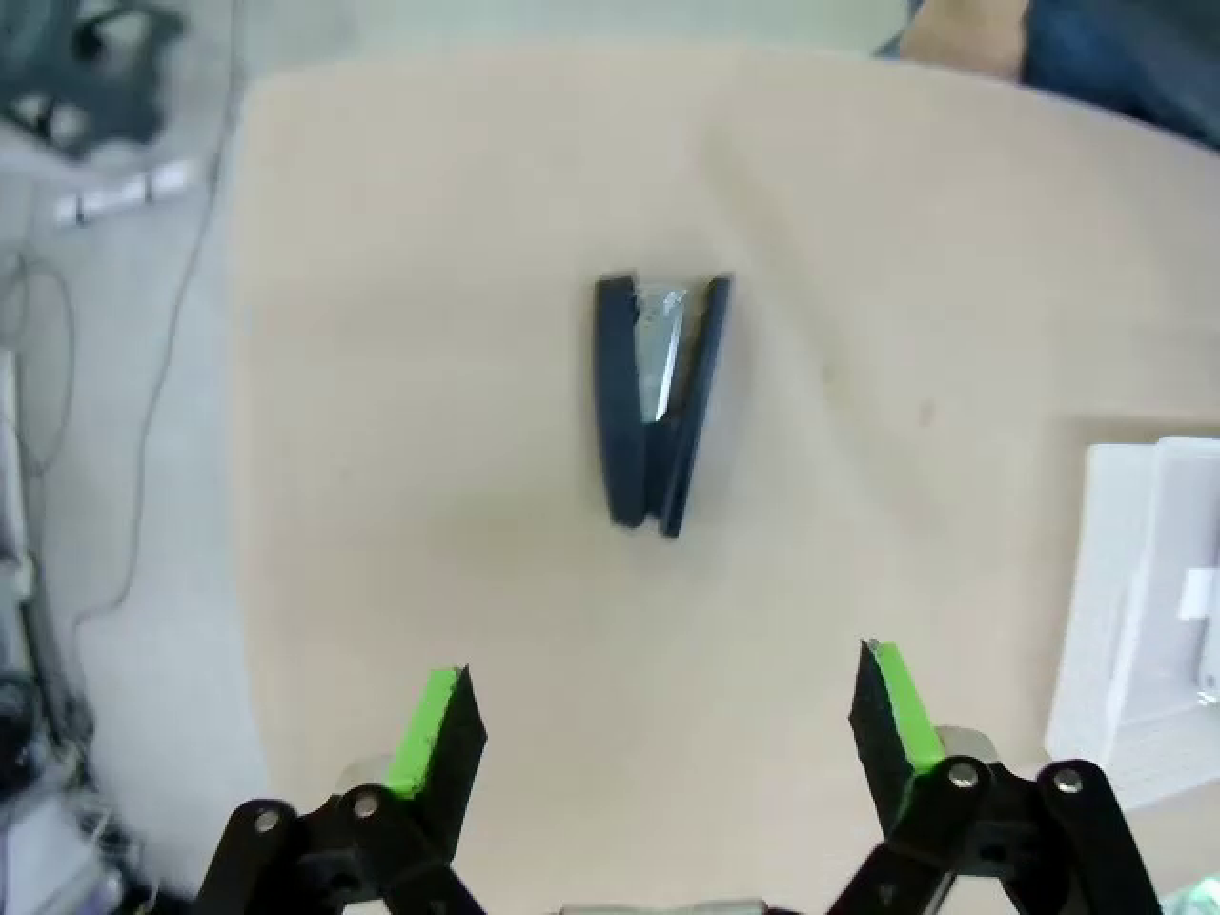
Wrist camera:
estimated width of the black stapler ... 2.0 inches
real length of the black stapler ... 4.2 inches
the black stapler z-depth ... 12.1 inches
